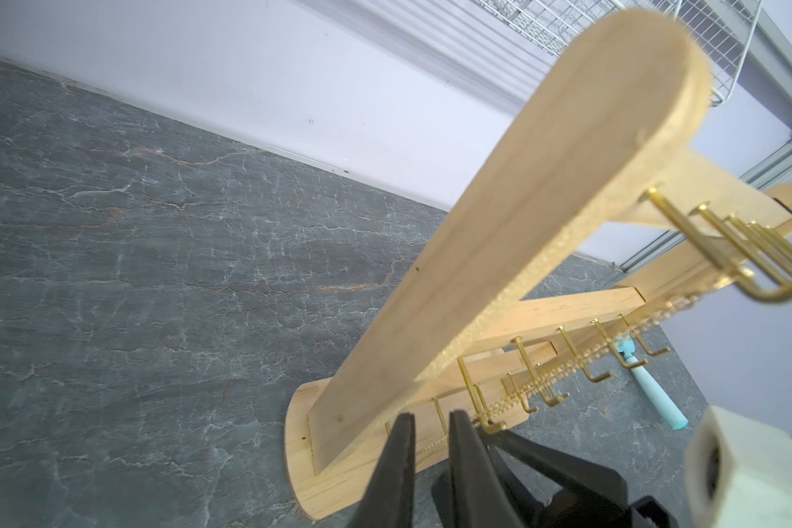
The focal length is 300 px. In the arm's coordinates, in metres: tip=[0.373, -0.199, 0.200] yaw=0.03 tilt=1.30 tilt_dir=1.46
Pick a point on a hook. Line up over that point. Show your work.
Hook: at (599, 327)
Going straight down, the gripper lands at: (312, 509)
Error right in the image ≈ 0.133 m
Error up in the image ≈ 0.079 m
Image right, in the arm's axes = (cos(yaw), sin(yaw)) = (cos(0.03), sin(0.03)) = (1.000, 0.030)
Image up, in the arm's axes = (-sin(yaw), cos(yaw)) = (-0.030, 1.000)
Move = error right · image right + error up · image up = 0.133 · (1.000, 0.030) + 0.079 · (-0.030, 1.000) = (0.131, 0.083) m
New position = tip + move = (0.373, -0.199) + (0.131, 0.083) = (0.504, -0.116) m
Length of the move = √(0.131² + 0.083²) = 0.155 m
Lined up already (within 0.02 m)? 0.155 ≥ 0.02, so no
